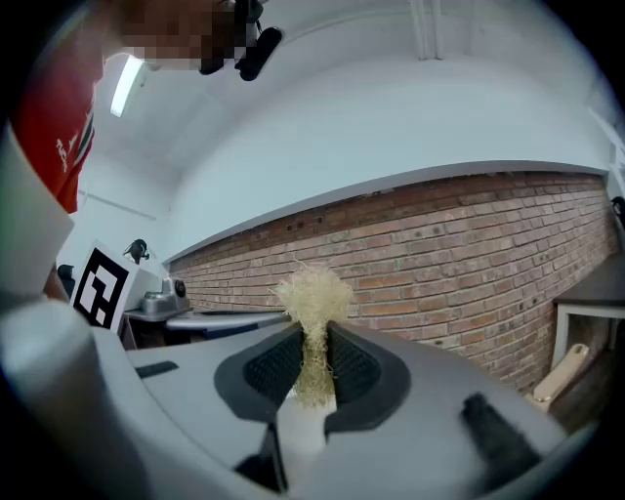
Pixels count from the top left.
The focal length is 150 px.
[INFO] the spot at pixel (347, 149) camera range: 65.4 cm
[INFO] the spot at pixel (201, 307) distance to camera: 111.5 cm
[INFO] the spot at pixel (251, 230) camera distance: 100.9 cm
[INFO] viewer distance to the spot at pixel (345, 222): 72.7 cm
[INFO] camera-to-spot at pixel (440, 184) distance: 55.4 cm
[INFO] the spot at pixel (232, 168) distance to camera: 110.6 cm
[INFO] the spot at pixel (314, 255) depth from viewpoint: 75.8 cm
[INFO] distance the spot at pixel (201, 307) to the spot at pixel (251, 230): 90.2 cm
